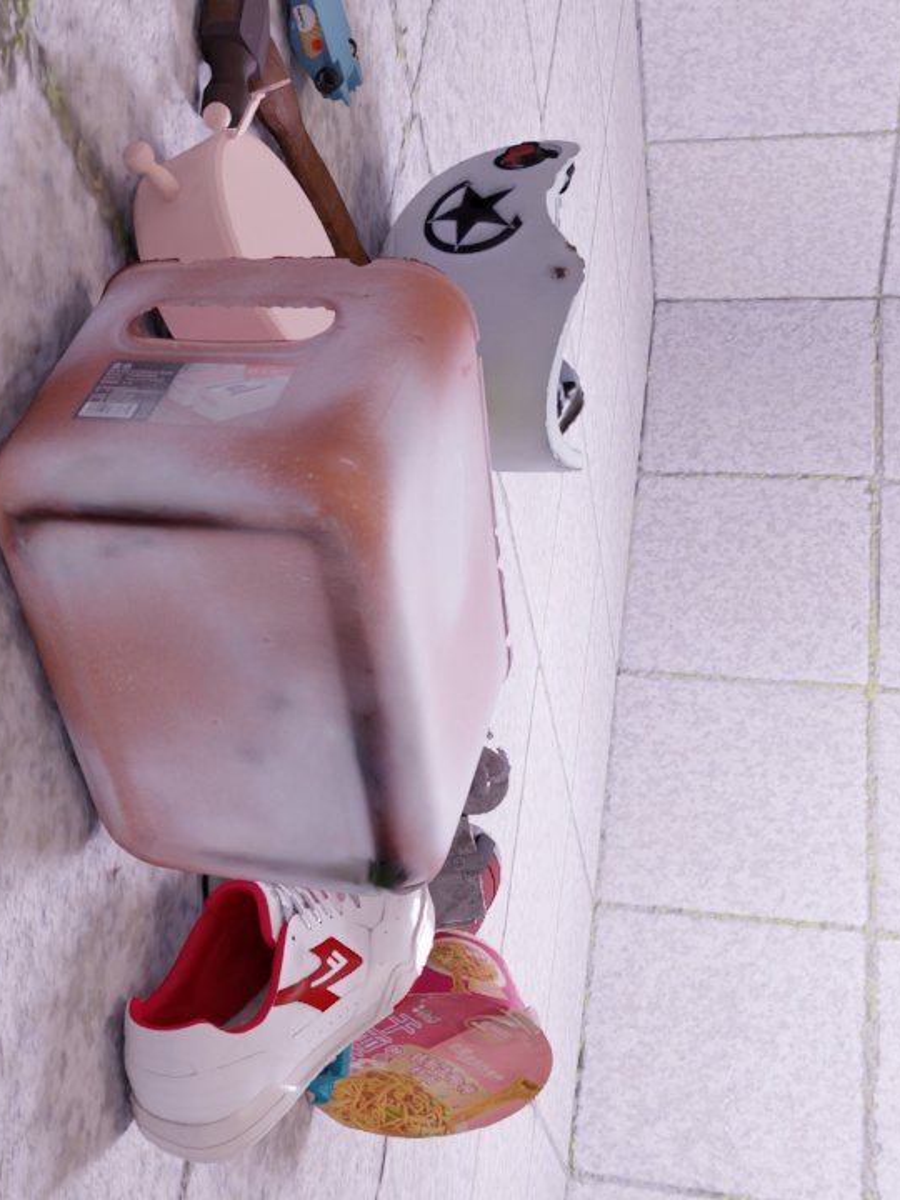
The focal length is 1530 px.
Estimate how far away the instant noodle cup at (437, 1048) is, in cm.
110.9
